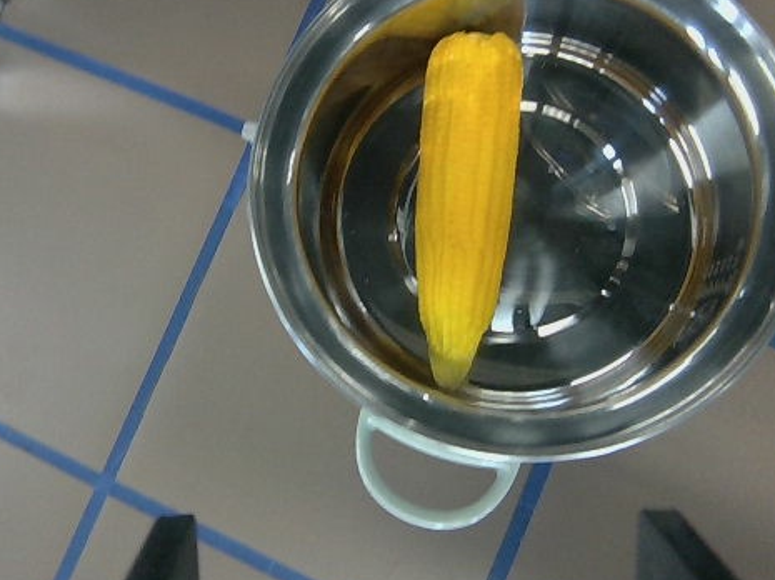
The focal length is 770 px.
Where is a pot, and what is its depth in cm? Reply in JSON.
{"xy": [667, 192], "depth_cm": 40.0}
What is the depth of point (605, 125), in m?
0.413
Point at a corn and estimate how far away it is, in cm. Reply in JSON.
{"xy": [474, 79], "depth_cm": 38.0}
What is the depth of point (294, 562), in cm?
45.5
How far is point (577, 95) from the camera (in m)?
0.415
